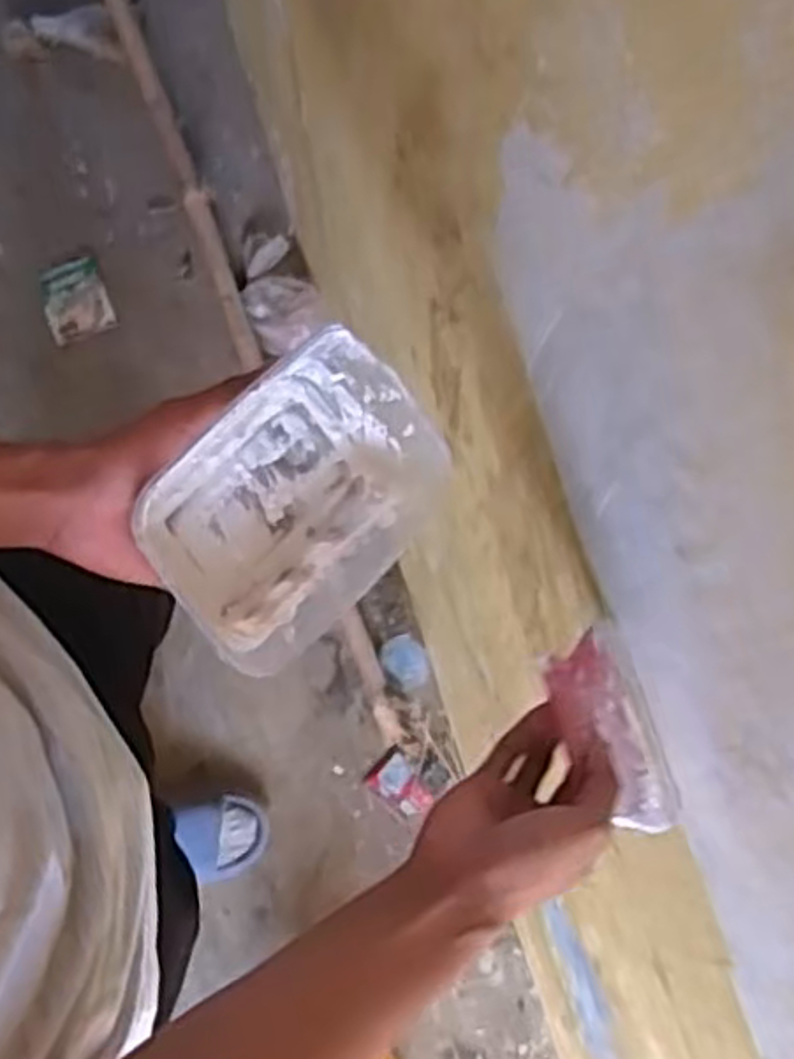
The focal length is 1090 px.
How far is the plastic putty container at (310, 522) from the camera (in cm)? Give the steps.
Opposite edges: (181, 608), (408, 389)
Physical size: about 17.0 cm
Size in the image = sqrt((408 - 181)^2 + (608 - 389)^2) = 315 px
Depth = focal length * physical size / size in the image = 1090 * 17.0 / 315 = 58.8 cm
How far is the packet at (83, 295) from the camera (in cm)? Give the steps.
Opposite edges: (61, 262), (88, 335)
Physical size: about 11.9 cm
Size in the image = sqrt((88 - 61)^2 + (335 - 262)^2) = 78 px
Depth = focal length * physical size / size in the image = 1090 * 11.9 / 78 = 166.3 cm
